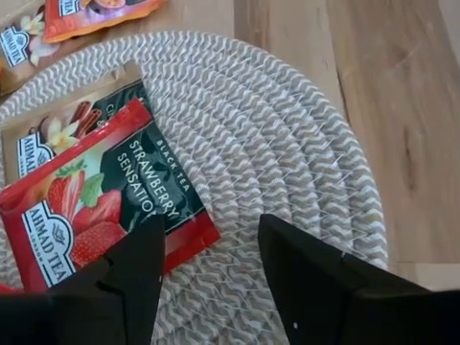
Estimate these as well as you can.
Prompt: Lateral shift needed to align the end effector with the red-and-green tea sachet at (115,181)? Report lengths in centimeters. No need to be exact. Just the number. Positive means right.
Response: -4

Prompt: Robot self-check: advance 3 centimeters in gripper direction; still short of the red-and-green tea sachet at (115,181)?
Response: no

